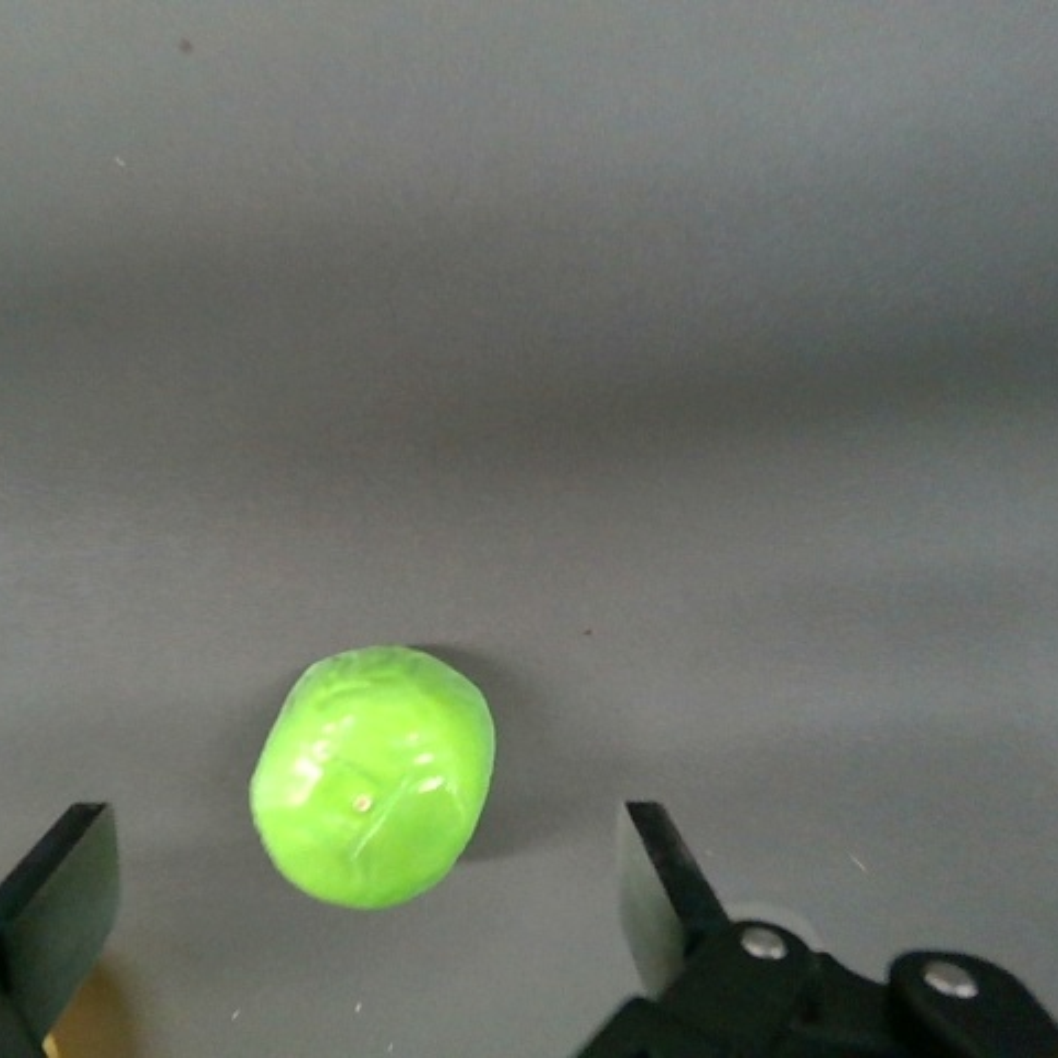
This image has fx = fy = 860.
By my estimate, the green apple is nine inches from the camera.
